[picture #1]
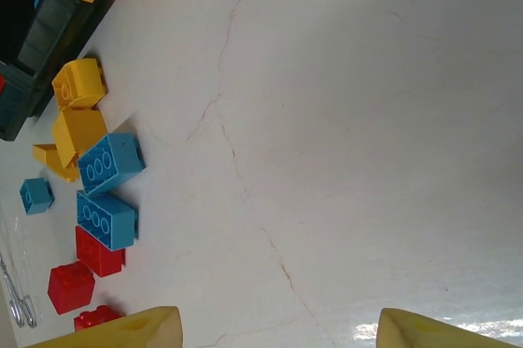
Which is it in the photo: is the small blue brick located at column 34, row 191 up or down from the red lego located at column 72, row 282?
up

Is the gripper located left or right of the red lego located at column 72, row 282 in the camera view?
right

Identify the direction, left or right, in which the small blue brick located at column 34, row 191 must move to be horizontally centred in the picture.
right

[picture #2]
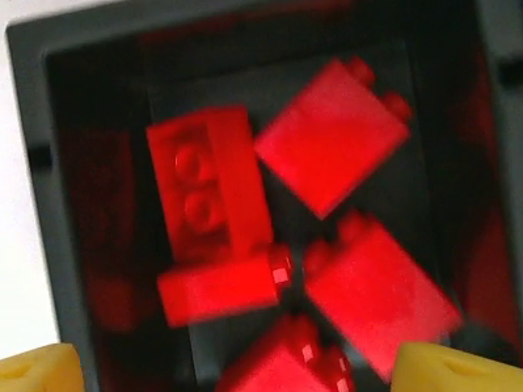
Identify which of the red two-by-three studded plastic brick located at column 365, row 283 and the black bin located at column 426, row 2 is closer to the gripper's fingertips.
the red two-by-three studded plastic brick

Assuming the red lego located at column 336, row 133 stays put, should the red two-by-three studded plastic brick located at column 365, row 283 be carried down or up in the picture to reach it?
up

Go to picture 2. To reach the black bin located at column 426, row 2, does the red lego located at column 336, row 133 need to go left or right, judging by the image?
right

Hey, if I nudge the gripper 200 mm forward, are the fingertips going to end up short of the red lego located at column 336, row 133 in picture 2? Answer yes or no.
no

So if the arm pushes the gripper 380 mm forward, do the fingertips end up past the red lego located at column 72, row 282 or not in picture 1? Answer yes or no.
yes

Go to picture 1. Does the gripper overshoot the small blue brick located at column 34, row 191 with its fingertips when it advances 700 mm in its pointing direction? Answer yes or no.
yes

